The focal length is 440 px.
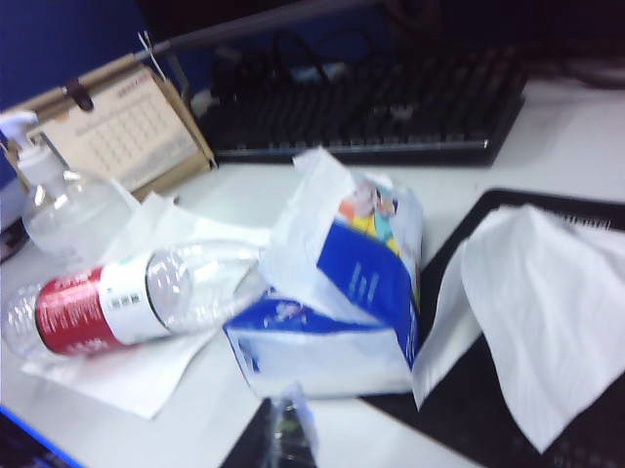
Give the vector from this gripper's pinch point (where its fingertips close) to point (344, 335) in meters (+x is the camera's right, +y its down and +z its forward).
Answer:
(0.022, 0.013, 0.119)

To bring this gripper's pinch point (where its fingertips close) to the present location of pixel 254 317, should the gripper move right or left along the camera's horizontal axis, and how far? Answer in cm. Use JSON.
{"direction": "left", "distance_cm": 2.6}

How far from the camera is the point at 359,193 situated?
0.257m

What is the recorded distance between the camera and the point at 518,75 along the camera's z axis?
0.404m

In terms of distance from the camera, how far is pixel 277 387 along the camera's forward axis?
0.828 feet

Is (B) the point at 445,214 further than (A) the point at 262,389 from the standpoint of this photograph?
Yes

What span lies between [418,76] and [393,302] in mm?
317

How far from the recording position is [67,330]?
0.312 meters

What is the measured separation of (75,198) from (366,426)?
31.8 centimetres

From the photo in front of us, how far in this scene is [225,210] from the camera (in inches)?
18.67

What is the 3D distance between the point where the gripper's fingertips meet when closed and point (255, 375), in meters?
0.165

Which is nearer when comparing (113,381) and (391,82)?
(113,381)

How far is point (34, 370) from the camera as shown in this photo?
35.9cm

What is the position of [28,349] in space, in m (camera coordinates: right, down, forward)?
(-0.209, 0.085, 0.323)

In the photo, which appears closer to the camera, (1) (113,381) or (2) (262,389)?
(2) (262,389)

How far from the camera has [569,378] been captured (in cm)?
20.7

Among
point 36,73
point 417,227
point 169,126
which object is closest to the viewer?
point 417,227

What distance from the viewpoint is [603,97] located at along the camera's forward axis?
40.9 cm

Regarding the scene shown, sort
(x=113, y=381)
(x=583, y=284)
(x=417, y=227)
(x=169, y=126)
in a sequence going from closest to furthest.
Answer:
(x=583, y=284), (x=417, y=227), (x=113, y=381), (x=169, y=126)

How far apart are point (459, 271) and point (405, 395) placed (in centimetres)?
8.3

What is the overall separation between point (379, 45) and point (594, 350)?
0.476m

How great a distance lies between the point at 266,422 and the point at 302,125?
1.427ft

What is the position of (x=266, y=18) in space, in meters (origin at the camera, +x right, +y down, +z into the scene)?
(-0.057, -0.235, 0.487)

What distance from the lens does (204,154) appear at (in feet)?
1.854

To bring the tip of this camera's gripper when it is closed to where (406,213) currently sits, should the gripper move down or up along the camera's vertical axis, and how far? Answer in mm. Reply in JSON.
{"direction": "up", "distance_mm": 49}

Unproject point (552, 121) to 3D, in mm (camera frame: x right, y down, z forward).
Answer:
(213, -101, 406)

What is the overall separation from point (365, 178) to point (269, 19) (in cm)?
30.6
